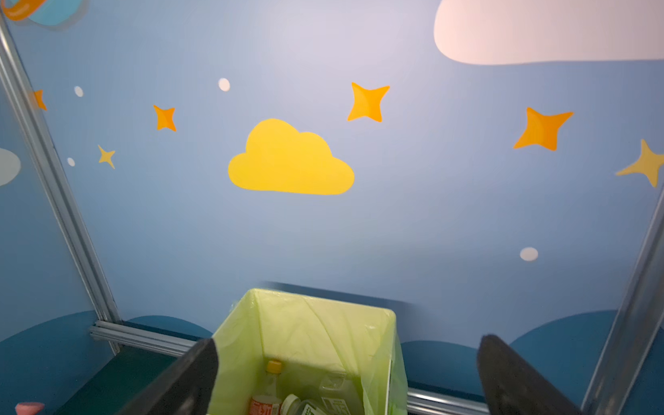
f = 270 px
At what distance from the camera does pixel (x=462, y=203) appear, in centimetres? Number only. 44.1
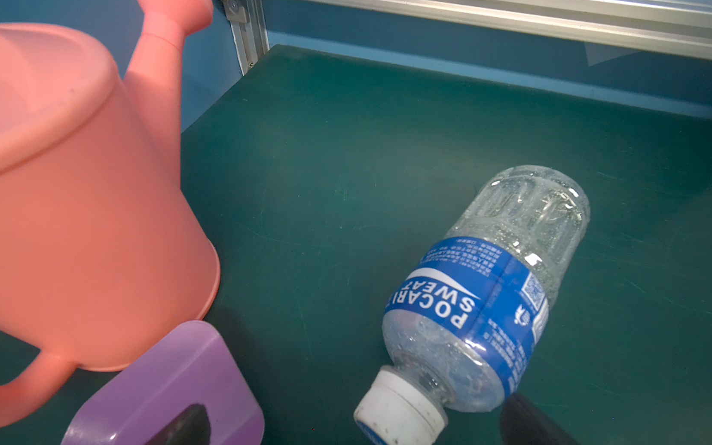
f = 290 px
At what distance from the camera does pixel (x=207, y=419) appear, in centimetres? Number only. 8.7
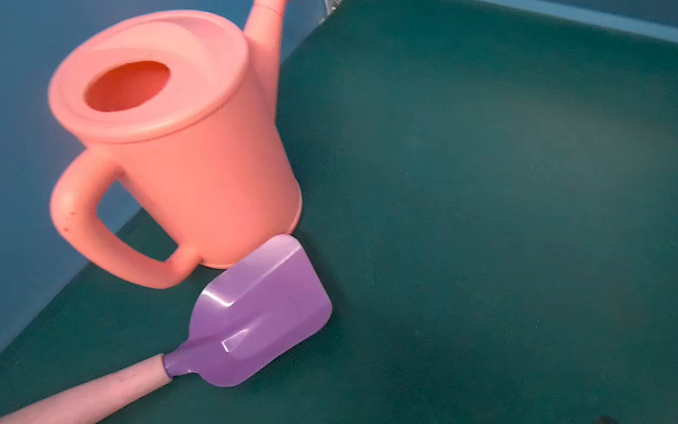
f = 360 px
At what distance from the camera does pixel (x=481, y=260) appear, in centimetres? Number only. 23.5
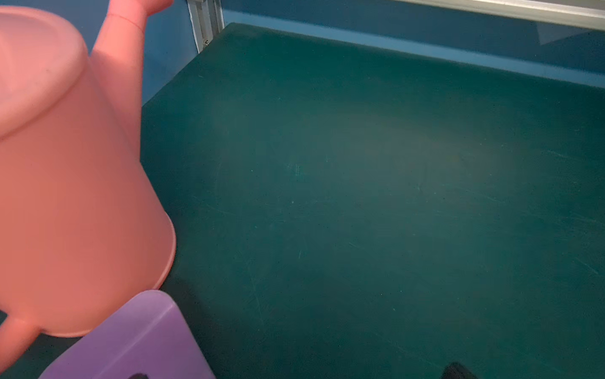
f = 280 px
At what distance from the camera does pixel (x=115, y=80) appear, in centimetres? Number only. 14.4
